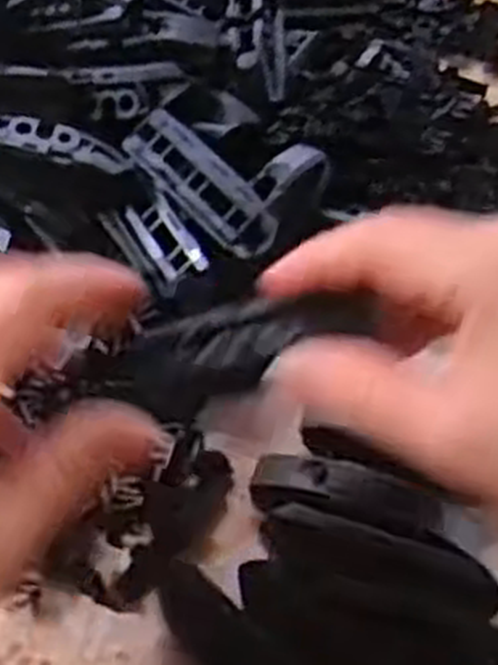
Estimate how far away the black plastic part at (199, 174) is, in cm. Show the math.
Edges: (139, 123), (269, 246)
True span ≈ 6.4 cm
Apparent span = √((269 − 139)² + (246 − 123)²) = 179 px
Focal length ≈ 1020 px
Distance from the camera = focal length × true span / apparent span = 1020 × 6.4 / 179 = 36.5 cm
